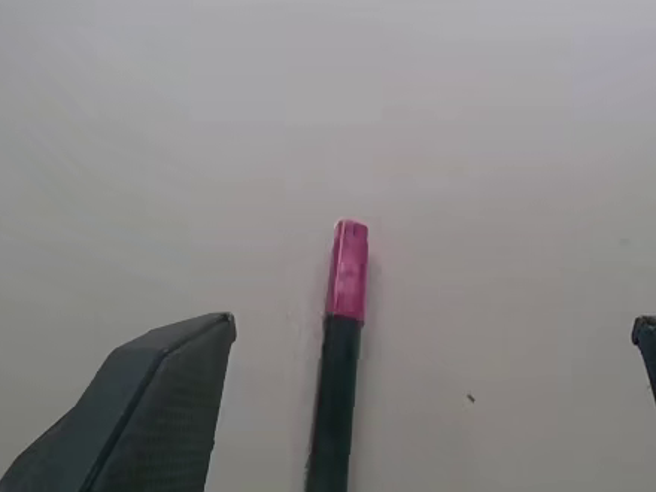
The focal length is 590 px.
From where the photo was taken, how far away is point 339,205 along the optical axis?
18.6cm

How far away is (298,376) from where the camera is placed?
0.156 metres

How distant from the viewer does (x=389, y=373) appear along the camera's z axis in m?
0.154

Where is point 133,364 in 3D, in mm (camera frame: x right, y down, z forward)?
(-24, 15, 74)

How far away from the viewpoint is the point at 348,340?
156 millimetres

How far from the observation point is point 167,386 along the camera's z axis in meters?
0.073

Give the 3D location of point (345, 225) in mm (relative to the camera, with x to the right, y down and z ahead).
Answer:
(5, -6, 176)

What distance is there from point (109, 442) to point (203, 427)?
26 millimetres

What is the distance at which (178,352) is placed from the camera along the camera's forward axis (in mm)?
79

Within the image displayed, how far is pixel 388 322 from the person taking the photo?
16.3 centimetres

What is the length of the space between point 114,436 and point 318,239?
0.121 m

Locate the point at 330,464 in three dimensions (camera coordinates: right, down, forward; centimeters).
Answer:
(0.0, 5.3, 13.9)

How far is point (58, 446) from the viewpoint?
62 millimetres

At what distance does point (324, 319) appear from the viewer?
0.541 feet
